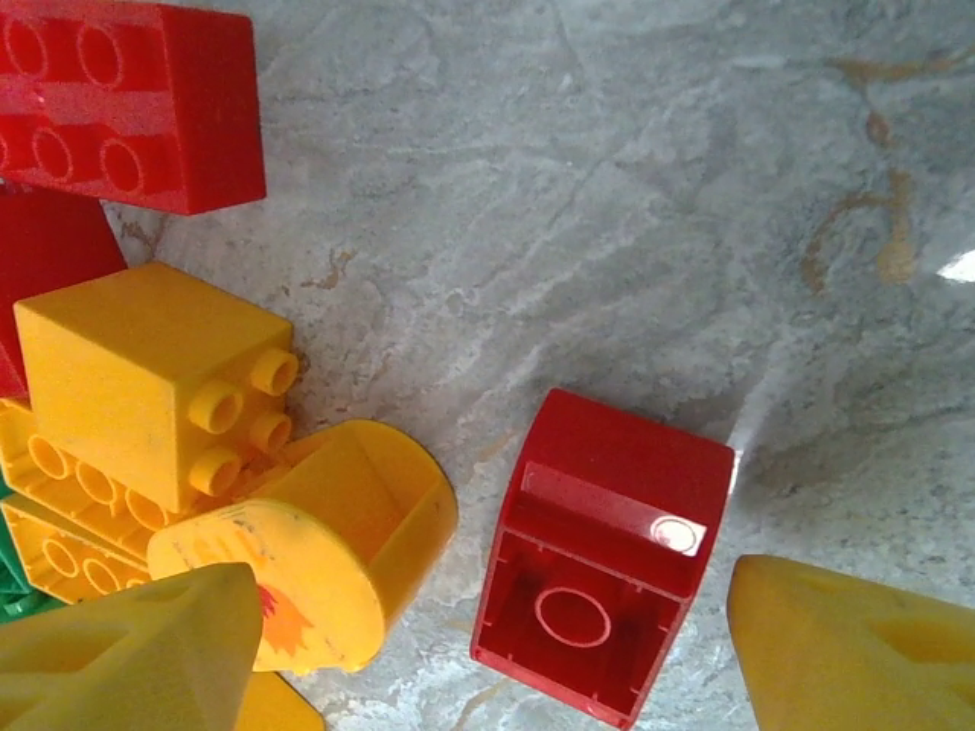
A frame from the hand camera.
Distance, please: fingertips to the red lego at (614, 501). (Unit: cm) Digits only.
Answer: 2.4
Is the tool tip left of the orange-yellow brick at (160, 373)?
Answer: no
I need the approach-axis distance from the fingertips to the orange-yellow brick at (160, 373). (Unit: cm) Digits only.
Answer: 2.3
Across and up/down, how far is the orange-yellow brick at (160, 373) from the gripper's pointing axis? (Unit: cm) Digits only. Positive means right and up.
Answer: -5.8, 2.7
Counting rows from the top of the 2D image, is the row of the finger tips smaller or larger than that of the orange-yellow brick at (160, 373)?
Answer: larger
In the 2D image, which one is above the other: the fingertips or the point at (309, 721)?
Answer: the fingertips
